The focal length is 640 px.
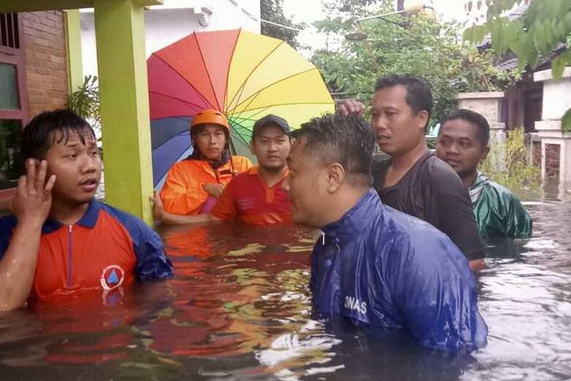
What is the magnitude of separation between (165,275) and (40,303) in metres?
0.68

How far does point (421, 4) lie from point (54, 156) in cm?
1497

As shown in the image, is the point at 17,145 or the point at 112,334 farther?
the point at 17,145

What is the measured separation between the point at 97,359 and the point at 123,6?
334 centimetres

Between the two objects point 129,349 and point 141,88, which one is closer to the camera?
point 129,349

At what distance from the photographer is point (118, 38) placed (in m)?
5.13

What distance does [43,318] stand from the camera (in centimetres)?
308

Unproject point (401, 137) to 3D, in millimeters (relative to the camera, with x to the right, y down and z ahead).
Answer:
(613, -282, 3416)

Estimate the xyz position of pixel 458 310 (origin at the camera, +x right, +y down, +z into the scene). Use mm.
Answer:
(601, 417, 2249)

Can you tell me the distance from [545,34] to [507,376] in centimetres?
142

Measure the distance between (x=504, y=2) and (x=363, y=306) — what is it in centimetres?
164

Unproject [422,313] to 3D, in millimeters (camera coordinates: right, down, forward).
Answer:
(477, 431, 2254)

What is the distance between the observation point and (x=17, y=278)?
298 centimetres

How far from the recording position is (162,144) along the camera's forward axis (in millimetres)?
6929

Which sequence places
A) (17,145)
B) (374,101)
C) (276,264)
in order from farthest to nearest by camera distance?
(17,145), (276,264), (374,101)

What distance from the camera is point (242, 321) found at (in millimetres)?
3107

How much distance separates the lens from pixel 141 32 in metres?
5.32

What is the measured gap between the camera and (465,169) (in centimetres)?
457

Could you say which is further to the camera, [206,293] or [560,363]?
[206,293]

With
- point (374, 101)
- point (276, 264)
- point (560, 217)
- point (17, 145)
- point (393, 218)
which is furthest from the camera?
point (17, 145)

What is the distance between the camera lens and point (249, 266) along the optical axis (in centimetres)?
445

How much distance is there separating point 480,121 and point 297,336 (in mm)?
2467

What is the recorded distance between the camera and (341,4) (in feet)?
87.2
